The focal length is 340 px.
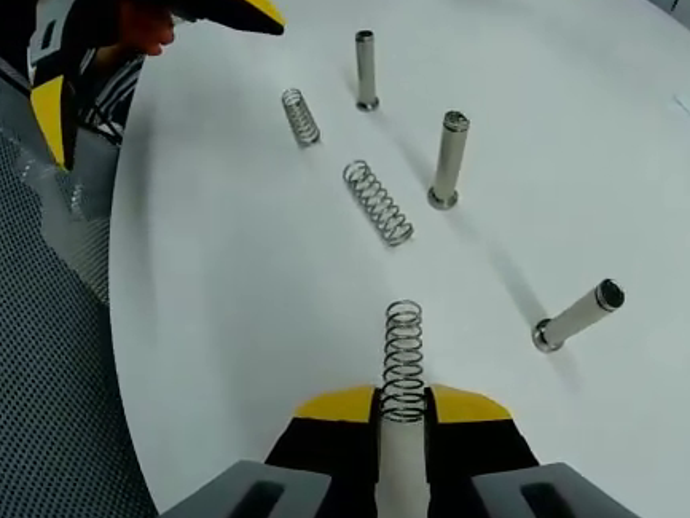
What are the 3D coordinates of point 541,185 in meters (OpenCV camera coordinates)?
(0.119, -0.045, 0.178)

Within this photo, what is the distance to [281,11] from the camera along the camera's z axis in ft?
1.13

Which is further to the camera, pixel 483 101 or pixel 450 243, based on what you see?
pixel 483 101

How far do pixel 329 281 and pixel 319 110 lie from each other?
0.445 feet

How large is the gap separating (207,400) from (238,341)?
3.4cm

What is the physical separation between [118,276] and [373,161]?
0.18 meters

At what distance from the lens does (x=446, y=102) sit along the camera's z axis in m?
0.22

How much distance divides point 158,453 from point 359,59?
0.26 meters

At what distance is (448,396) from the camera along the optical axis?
0.10m

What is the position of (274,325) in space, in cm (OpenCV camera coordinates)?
(-3.4, 3.2, 15.8)

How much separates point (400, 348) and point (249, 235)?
0.10 metres

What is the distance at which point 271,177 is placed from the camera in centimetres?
20.3

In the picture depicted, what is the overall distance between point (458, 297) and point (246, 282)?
4.21 inches

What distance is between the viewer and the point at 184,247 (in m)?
0.19

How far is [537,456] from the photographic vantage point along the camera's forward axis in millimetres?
112

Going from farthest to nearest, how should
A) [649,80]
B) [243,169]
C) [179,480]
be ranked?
[649,80] > [243,169] > [179,480]

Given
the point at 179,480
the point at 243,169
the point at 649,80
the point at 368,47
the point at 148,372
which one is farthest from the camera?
the point at 649,80

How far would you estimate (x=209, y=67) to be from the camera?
292 millimetres

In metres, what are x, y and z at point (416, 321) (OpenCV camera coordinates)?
(0.033, 0.029, 0.151)

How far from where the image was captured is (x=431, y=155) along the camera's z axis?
19.8 centimetres

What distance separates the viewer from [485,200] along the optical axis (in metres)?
0.18

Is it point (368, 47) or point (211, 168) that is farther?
point (211, 168)

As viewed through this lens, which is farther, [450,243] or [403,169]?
[403,169]
